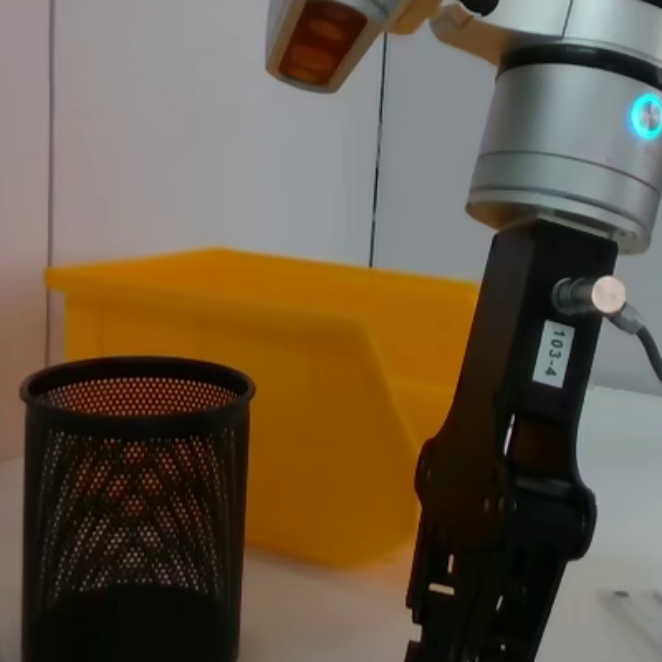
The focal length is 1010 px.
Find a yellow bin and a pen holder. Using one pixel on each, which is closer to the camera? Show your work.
Yellow bin: pixel (298, 364), depth: about 44.7 cm
Pen holder: pixel (136, 517), depth: about 33.9 cm
Depths: 33.9 < 44.7
Answer: pen holder
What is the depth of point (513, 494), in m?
0.29
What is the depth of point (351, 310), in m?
0.57
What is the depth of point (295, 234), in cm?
82.0
